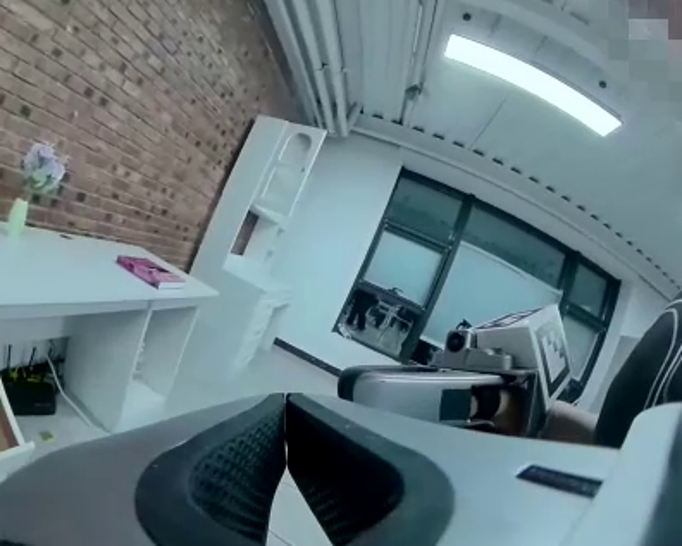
Measured point to point, the surface at (86, 226) and the surface at (307, 362) are 2.6 meters apart.
In the depth comparison of the surface at (164, 350) and the surface at (307, 362), the closer one is the surface at (164, 350).
The distance from the camera to the surface at (376, 186) exceeds that to the surface at (329, 61) by 1.4 meters.
